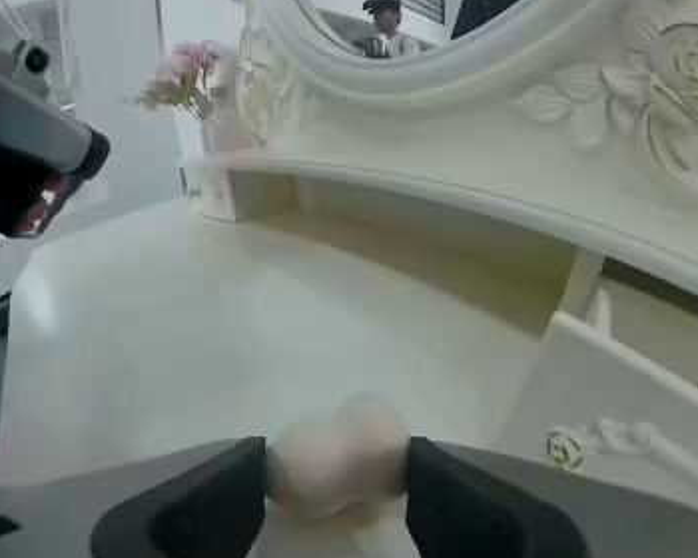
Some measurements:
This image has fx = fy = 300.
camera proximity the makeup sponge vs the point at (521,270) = makeup sponge
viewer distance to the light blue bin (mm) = Not in frame
